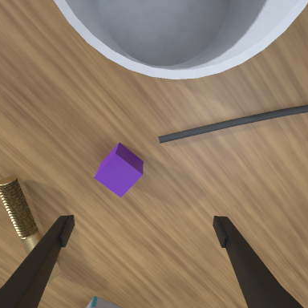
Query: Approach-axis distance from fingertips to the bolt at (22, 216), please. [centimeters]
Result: ~6.5 centimeters
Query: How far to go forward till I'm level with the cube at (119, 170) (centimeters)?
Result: ~5.7 centimeters
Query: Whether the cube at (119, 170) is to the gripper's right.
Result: no
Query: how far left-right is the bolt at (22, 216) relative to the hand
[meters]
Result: 0.101 meters left
